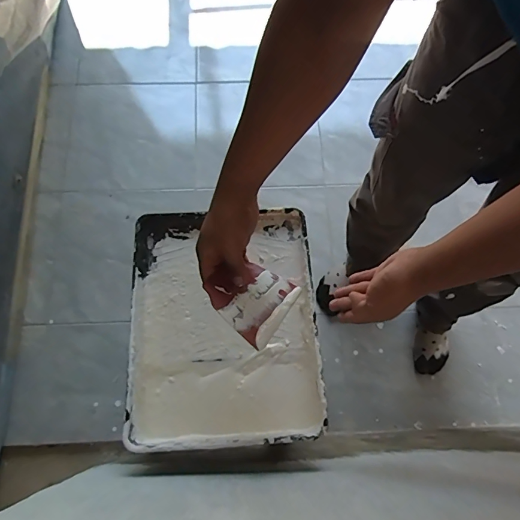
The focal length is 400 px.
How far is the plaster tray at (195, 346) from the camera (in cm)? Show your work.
Edge pixels: (200, 212), (200, 448)
True size ≈ 36.7 cm
Apparent size = 448 − 212 = 236 px
Distance = focal length × true size / apparent size = 400 × 36.7 / 236 = 62.2 cm
